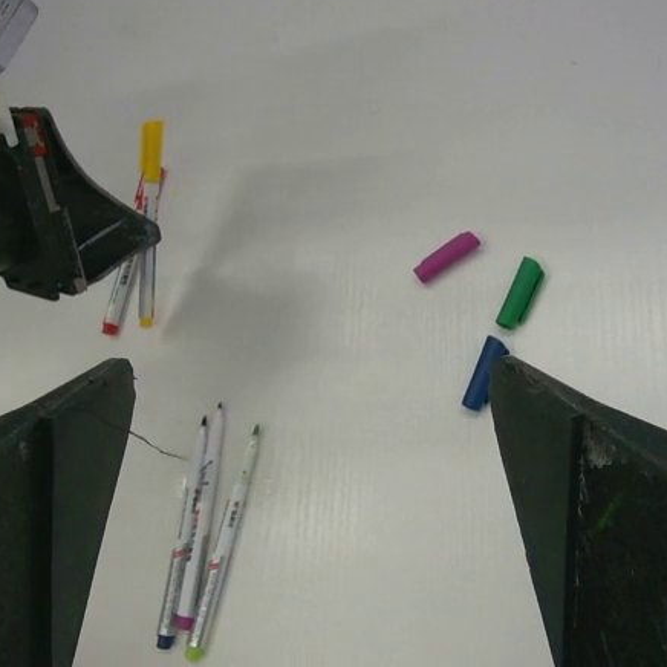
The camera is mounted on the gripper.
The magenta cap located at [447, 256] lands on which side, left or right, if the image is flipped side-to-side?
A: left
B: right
A
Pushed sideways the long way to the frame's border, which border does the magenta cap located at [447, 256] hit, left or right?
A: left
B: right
A
